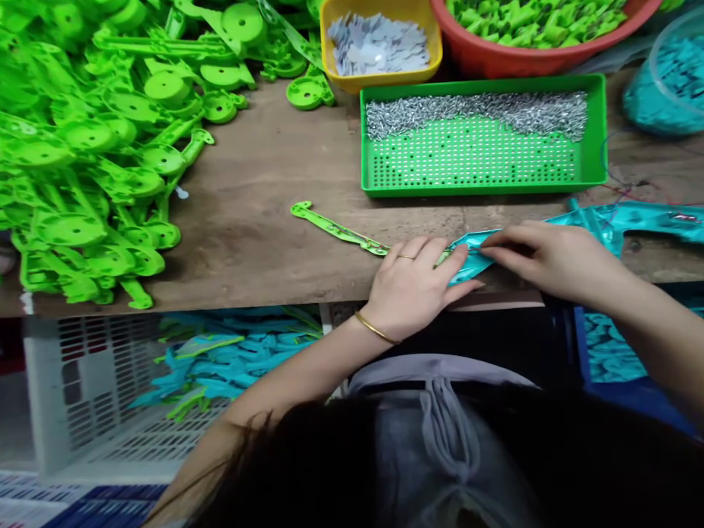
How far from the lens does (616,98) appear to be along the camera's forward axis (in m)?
0.227

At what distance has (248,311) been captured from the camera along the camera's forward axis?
2.821ft

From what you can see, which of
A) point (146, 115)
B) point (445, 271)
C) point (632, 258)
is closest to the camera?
point (445, 271)

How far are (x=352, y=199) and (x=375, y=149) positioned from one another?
79 mm

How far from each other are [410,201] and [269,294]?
22.4cm

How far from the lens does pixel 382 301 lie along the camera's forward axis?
0.224 metres

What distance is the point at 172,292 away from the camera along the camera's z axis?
34.1cm

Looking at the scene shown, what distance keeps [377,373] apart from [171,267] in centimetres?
33.0

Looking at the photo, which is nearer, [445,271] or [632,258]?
[445,271]

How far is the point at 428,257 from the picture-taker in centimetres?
21.5

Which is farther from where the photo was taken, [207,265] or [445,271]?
[207,265]

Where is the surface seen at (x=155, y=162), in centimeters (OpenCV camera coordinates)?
(-22.6, -15.8, 31.6)

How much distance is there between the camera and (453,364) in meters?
0.289

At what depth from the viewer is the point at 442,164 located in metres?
0.260

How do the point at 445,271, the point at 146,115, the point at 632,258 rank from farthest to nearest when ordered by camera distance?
the point at 146,115 → the point at 632,258 → the point at 445,271

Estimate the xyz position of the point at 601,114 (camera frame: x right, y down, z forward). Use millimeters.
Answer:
(244, -193, 205)

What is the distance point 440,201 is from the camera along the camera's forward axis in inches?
10.61

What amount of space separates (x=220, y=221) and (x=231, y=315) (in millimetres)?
668

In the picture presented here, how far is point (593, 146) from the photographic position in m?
0.212

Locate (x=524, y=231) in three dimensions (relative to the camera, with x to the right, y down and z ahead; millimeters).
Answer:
(147, -36, 188)

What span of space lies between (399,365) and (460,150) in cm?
35.9

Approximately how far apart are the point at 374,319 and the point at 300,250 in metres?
0.146
